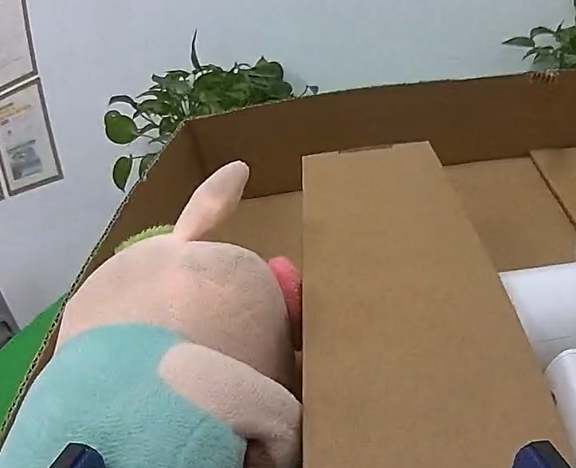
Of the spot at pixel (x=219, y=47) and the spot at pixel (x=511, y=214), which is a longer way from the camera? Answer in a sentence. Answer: Of the spot at pixel (x=219, y=47) and the spot at pixel (x=511, y=214), the one farther from the camera is the spot at pixel (x=219, y=47).
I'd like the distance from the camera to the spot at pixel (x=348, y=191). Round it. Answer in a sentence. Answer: Measured from the camera, the spot at pixel (x=348, y=191) is 23 cm away.
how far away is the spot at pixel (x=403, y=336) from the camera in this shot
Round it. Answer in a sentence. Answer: Along the camera's viewing axis, the spot at pixel (x=403, y=336) is 15 cm out.
